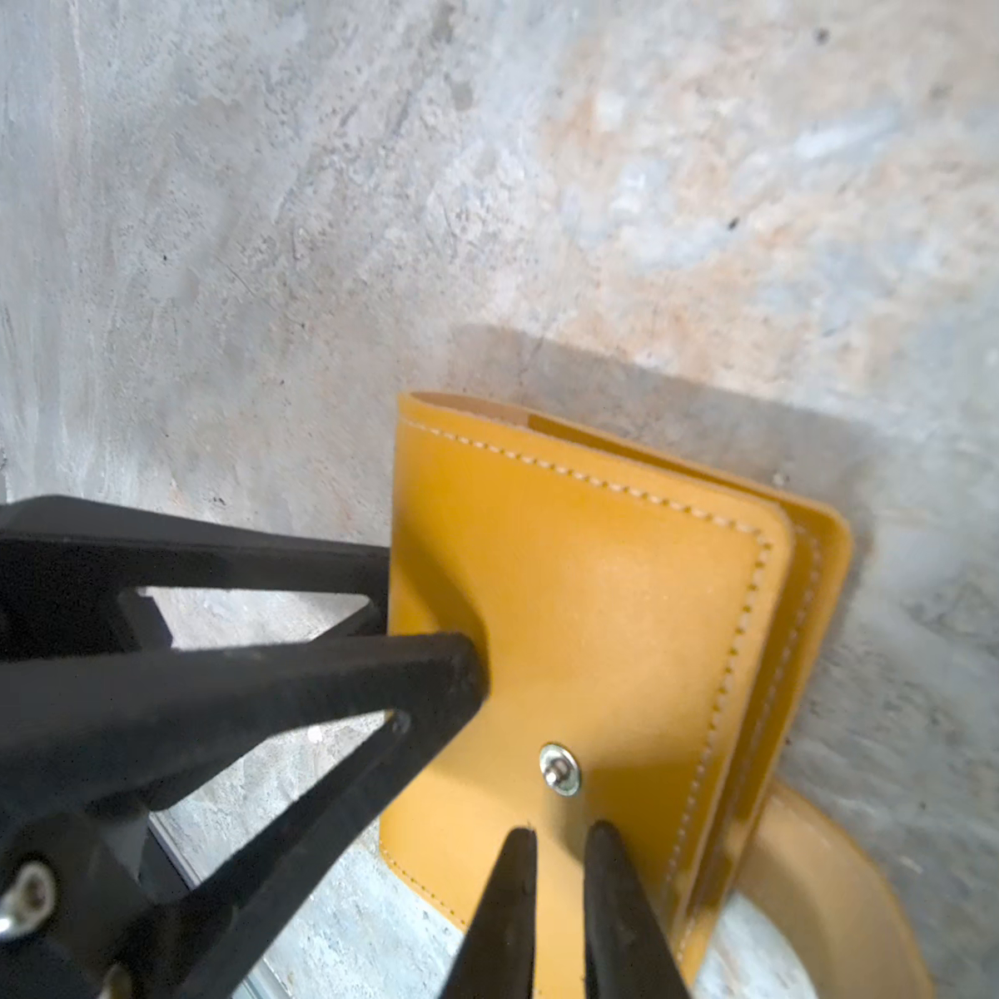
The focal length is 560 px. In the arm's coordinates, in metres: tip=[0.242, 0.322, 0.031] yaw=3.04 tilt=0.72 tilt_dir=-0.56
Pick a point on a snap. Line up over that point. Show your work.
Snap: at (559, 769)
Where the gripper would land: (568, 840)
Offset right in the image ≈ -0.002 m
Offset up in the image ≈ 0.012 m
Image right, in the arm's axes = (cos(yaw), sin(yaw)) = (cos(3.04), sin(3.04)) = (-0.995, 0.101)
Image up, in the arm's axes = (-sin(yaw), cos(yaw)) = (-0.101, -0.995)
Move = offset right × image right + offset up × image up = -0.002 × (-0.995, 0.101) + 0.012 × (-0.101, -0.995) = (0.001, -0.012) m
Target = tip + move = (0.242, 0.322) + (0.001, -0.012) = (0.243, 0.310) m
Length of the move = √(0.001² + (-0.012)²) = 0.012 m
Lined up before moving (within 0.02 m)? 0.012 < 0.02, so yes
